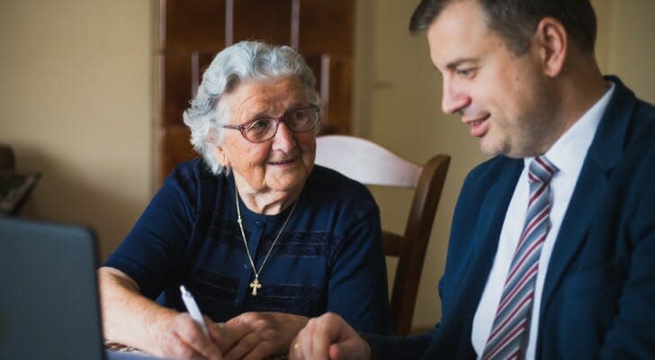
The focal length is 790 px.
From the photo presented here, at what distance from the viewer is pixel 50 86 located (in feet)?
10.7

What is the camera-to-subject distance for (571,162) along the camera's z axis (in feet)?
3.88

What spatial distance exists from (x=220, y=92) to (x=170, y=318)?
62 cm

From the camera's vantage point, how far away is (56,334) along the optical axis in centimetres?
79

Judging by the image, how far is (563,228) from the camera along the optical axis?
1138 mm

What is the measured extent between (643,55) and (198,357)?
312 cm

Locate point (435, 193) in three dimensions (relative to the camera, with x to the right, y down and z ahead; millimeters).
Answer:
(260, 34, 1924)

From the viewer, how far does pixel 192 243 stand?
1.81 metres

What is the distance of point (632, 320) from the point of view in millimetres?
1026

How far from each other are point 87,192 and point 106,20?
719mm

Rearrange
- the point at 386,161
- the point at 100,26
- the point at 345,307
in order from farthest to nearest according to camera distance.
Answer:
the point at 100,26
the point at 386,161
the point at 345,307

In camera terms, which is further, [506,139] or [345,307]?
[345,307]

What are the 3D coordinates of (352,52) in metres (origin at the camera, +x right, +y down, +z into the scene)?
(0.11, -0.55, 3.45)

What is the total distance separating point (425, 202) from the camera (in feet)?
6.24

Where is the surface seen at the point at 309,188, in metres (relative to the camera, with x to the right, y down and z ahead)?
(-0.04, 0.02, 1.88)

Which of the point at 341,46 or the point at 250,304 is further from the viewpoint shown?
the point at 341,46

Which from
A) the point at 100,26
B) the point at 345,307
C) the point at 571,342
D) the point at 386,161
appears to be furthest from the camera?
the point at 100,26

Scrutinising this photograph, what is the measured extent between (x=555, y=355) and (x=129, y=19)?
2.60 meters

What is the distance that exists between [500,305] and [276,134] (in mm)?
745

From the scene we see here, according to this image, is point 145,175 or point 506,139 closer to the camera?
point 506,139

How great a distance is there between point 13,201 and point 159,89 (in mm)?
814

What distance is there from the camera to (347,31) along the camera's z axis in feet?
11.3

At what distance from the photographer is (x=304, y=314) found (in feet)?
5.76
